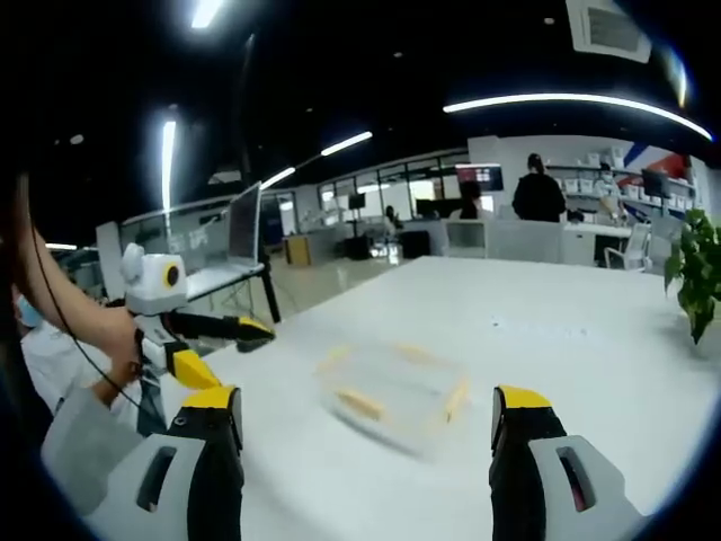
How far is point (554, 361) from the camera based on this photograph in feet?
0.964

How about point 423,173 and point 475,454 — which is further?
point 423,173

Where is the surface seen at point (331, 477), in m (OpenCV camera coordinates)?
(-0.036, 0.221, 0.194)

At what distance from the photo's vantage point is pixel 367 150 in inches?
197.83

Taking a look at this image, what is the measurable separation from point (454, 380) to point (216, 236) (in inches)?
210.10

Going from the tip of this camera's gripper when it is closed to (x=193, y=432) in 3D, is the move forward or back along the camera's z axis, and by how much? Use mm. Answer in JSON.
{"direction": "back", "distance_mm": 74}

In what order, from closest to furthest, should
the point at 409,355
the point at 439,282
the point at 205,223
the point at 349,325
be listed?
the point at 409,355, the point at 349,325, the point at 439,282, the point at 205,223

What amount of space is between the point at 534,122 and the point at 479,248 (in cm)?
423.5

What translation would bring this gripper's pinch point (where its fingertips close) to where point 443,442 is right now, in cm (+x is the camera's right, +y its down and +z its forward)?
(8.2, 14.0, 9.5)

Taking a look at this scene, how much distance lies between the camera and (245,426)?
0.883ft

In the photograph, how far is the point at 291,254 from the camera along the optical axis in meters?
4.999

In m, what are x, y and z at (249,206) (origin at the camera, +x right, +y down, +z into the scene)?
(-0.357, -0.220, 0.660)

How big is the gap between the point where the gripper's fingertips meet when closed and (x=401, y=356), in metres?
0.309

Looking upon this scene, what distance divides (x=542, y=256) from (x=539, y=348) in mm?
999

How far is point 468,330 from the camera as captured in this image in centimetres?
46.0

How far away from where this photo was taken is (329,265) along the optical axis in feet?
15.603

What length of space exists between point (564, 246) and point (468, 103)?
3.074 meters

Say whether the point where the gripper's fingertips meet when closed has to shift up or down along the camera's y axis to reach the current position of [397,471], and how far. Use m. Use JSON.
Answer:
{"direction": "down", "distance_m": 0.156}

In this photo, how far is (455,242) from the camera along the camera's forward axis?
206.3 centimetres

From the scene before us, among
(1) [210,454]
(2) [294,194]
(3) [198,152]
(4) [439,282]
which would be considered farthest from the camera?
(2) [294,194]

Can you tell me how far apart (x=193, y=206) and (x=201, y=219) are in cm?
37.4

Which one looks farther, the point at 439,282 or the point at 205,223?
the point at 205,223

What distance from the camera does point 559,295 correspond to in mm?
513

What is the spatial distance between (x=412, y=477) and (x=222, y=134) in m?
4.292

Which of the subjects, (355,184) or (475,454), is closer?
(475,454)

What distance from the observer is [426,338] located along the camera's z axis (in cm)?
46.2

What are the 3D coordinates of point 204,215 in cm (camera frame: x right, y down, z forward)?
(-347.5, -134.3, 422.6)
